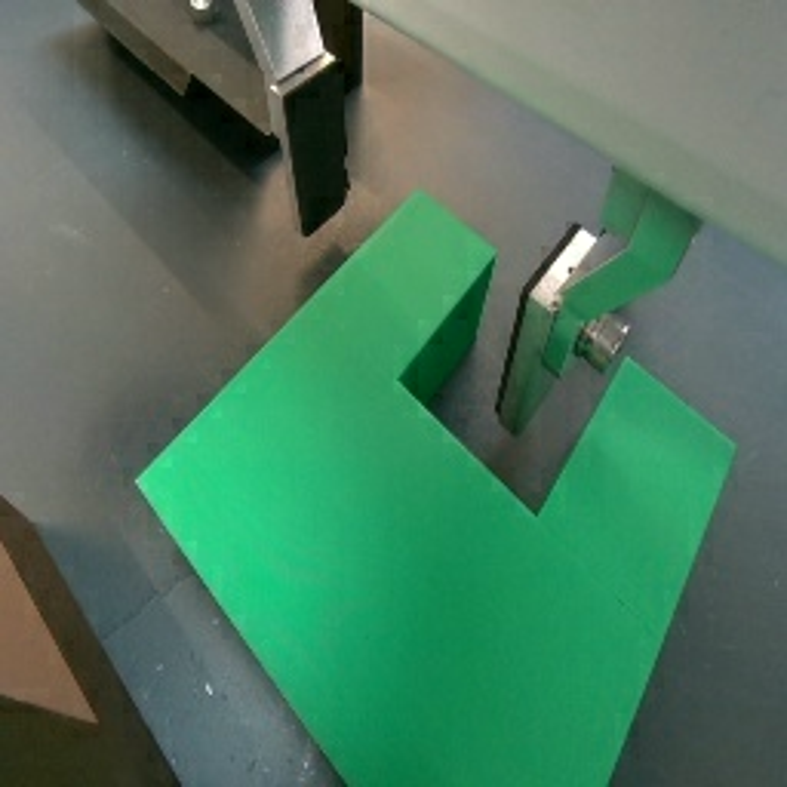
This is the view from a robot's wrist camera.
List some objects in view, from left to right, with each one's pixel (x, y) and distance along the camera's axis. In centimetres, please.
- brown box: [66, 714]; 8.7 cm
- green U-shaped block: [428, 628]; 9.5 cm

